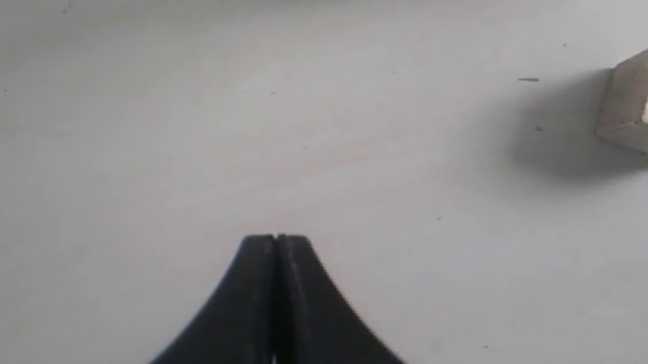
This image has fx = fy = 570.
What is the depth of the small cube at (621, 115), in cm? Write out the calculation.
True size ~ 5.1 cm
Edges: (621, 63), (621, 145)
Apparent size = 145 - 63 = 82 px
Depth = focal length * true size / apparent size = 570 * 5.1 / 82 = 35.5 cm
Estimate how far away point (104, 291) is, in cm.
35.3
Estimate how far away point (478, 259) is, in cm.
34.9
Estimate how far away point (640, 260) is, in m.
0.35
